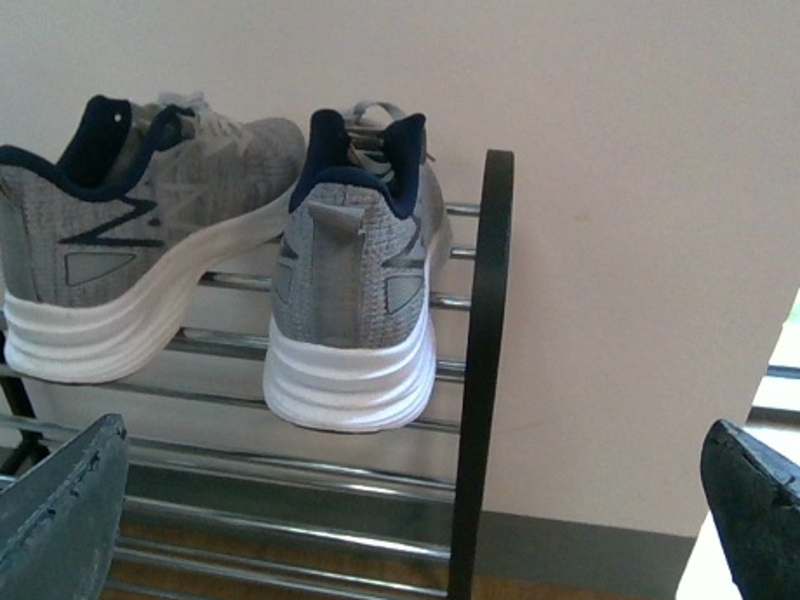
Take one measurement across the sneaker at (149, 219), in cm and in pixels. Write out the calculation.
Physical size: about 12.5 cm
Edges: (128, 101), (170, 336)
Size in the image = sqrt((170 - 128)^2 + (336 - 101)^2) = 239 px
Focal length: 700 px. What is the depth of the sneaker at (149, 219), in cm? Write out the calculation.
Distance = focal length * physical size / size in the image = 700 * 12.5 / 239 = 36.6 cm
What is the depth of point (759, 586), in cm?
8.5
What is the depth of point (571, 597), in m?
0.798
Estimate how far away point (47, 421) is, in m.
0.811
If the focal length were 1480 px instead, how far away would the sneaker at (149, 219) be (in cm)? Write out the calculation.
Distance = focal length * physical size / size in the image = 1480 * 12.5 / 239 = 77.4 cm
